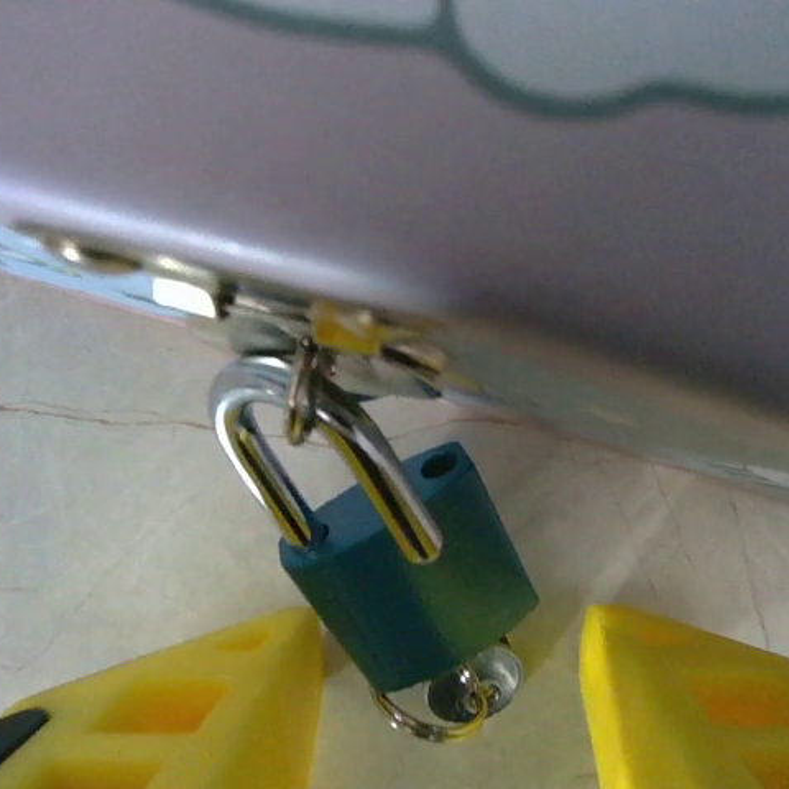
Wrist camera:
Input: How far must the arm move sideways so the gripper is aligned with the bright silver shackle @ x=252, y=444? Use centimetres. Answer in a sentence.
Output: I need to move sideways to line up with the bright silver shackle @ x=252, y=444, and the move is 2.2 cm to the left.
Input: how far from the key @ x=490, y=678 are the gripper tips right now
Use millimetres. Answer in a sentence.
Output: From the end effector fingertips to the key @ x=490, y=678 it is 7 mm.
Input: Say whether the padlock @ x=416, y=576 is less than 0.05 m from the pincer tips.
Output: Yep.
